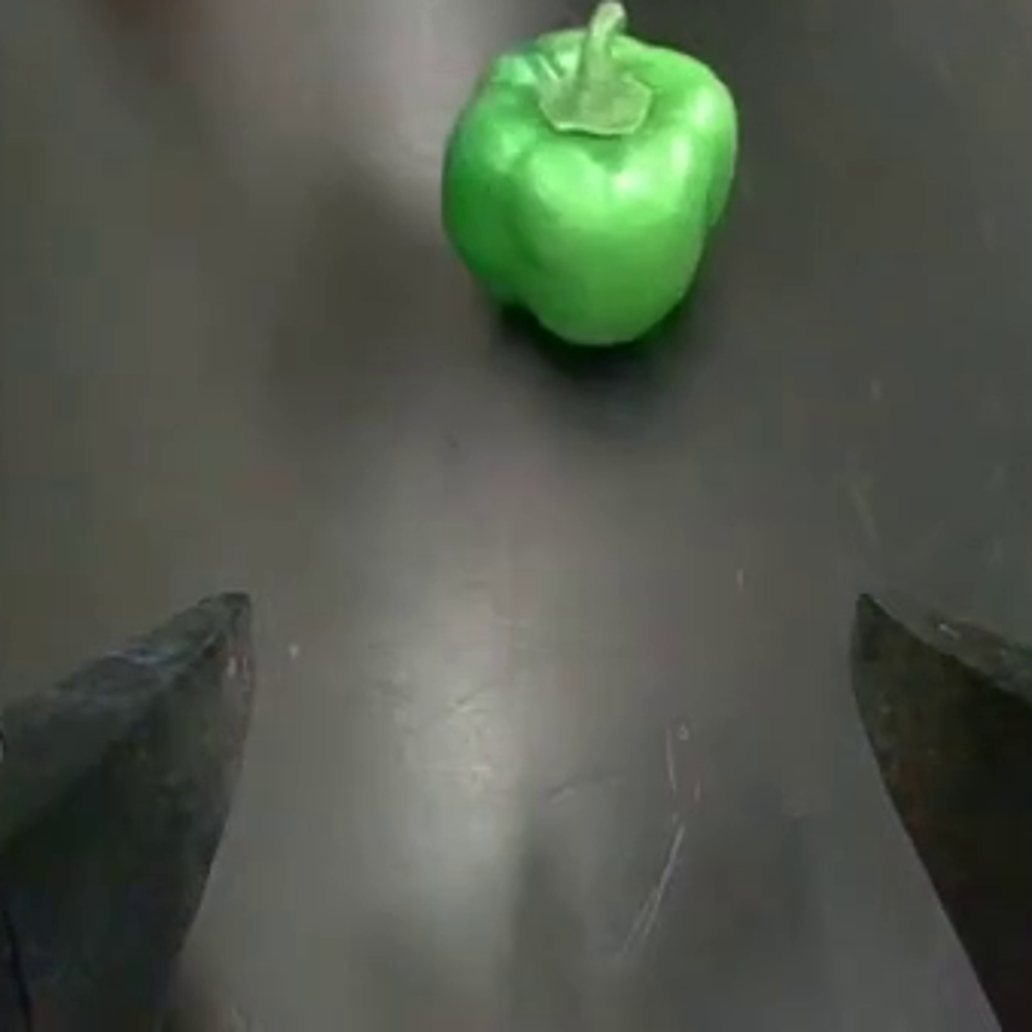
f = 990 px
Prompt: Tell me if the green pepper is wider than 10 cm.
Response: Nope.

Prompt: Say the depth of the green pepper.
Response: 24 cm.

